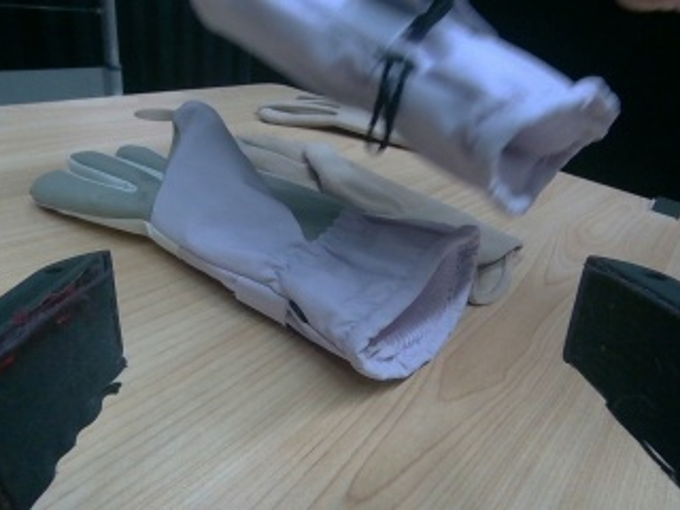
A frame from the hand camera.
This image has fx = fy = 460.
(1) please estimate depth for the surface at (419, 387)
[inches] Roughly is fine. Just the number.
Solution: 7
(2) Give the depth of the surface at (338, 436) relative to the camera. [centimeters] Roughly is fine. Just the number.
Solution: 16
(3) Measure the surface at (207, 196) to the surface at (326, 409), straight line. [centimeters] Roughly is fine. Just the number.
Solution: 12
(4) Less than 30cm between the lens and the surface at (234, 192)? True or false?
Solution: True.
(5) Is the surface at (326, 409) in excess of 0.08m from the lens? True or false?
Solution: True.
